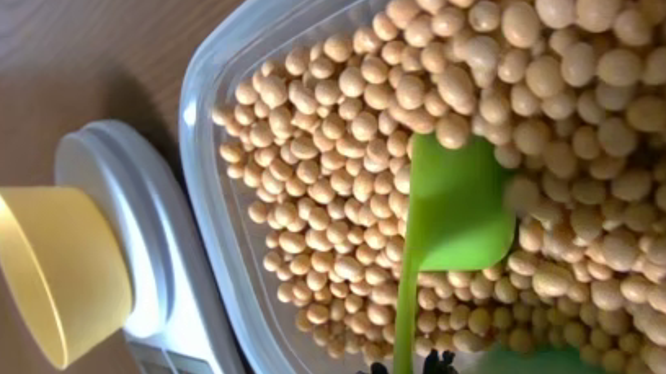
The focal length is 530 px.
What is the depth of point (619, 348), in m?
0.121
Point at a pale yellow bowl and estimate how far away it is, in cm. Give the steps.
Location: (61, 260)
Edge pixels: (32, 188), (95, 345)
Span in the image = √((95 − 32)² + (345 − 188)²) = 169 px
True span ≈ 9.9 cm
Distance from the camera = focal length × true span ÷ span in the image = 530 × 9.9 ÷ 169 = 31.0 cm
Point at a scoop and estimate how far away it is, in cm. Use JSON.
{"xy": [459, 219], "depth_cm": 11.4}
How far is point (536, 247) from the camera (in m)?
0.119
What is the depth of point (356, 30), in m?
0.122
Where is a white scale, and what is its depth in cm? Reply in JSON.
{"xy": [108, 162], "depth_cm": 30.5}
